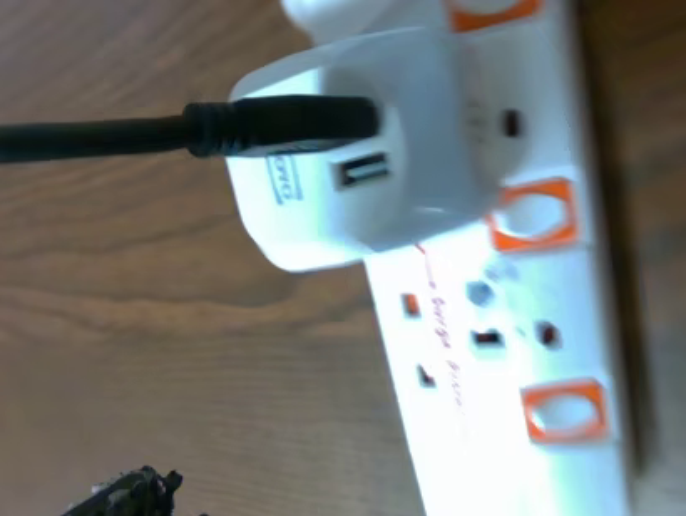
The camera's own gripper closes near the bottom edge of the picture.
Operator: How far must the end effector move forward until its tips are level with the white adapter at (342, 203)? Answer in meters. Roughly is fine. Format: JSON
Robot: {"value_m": 0.05}
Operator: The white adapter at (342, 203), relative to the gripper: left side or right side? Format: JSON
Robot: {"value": "left"}
